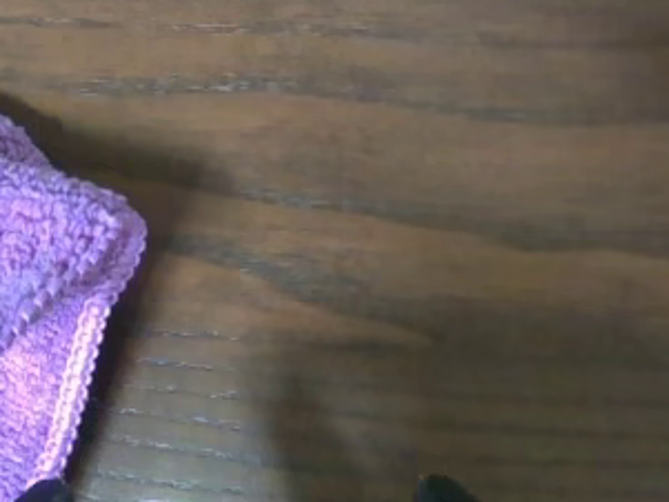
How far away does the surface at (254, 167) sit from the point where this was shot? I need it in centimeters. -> 15.2 cm.
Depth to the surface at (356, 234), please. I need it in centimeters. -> 14.7 cm.
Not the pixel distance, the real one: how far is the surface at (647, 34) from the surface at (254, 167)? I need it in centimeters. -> 8.2 cm.
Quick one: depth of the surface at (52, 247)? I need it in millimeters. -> 130 mm.
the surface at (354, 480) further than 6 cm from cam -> Yes.
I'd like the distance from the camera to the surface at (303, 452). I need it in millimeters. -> 137 mm.
